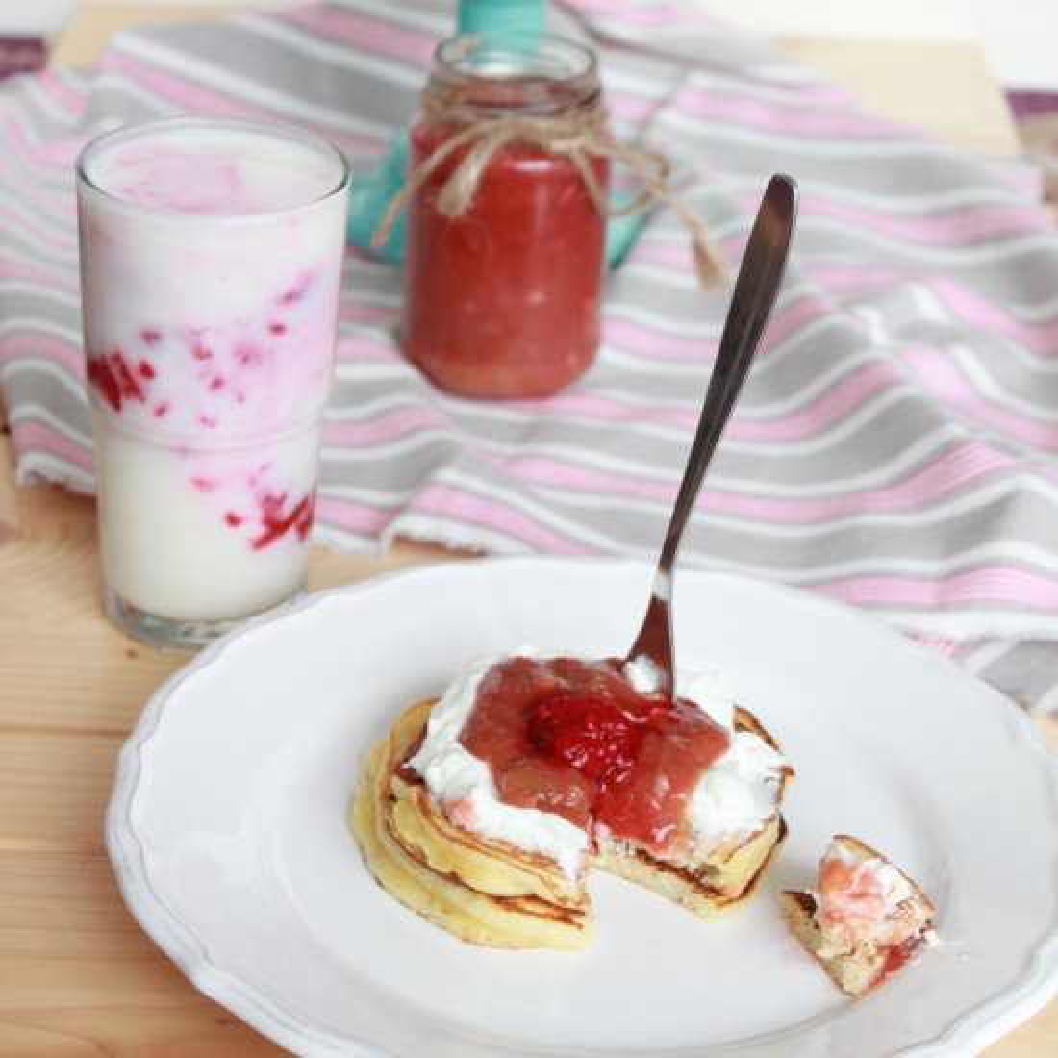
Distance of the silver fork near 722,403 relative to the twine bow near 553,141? 0.203 m
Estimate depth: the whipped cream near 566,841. 0.763 m
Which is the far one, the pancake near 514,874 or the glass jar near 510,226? the glass jar
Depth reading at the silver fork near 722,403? 0.802 m
